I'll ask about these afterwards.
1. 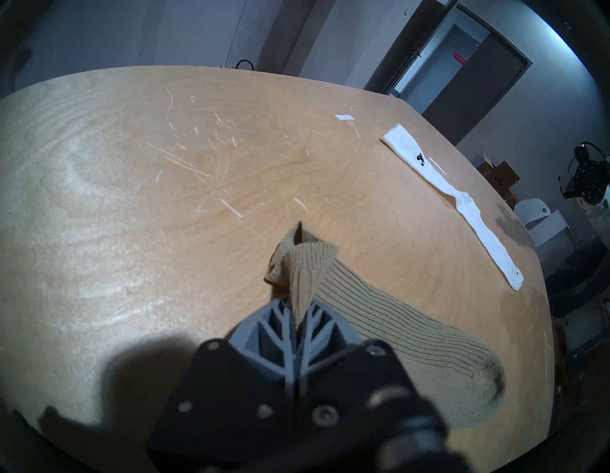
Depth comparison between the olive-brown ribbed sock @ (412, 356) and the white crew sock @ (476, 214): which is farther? the white crew sock
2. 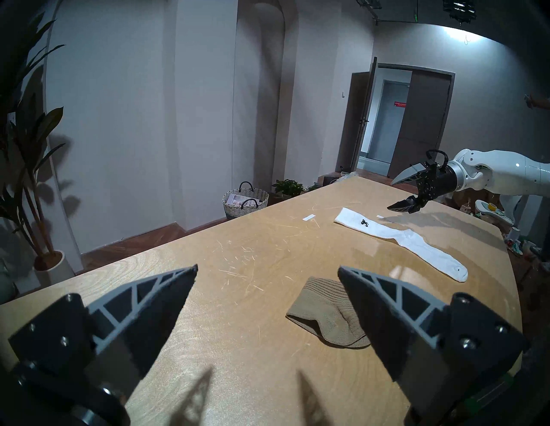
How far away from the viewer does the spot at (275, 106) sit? 91.1 inches
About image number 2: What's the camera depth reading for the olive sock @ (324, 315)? 9.6 inches
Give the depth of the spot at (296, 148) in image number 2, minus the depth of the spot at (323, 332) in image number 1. 97.8 inches
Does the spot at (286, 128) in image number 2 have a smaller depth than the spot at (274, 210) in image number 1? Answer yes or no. no
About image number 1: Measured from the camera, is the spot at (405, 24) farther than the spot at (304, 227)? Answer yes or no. yes
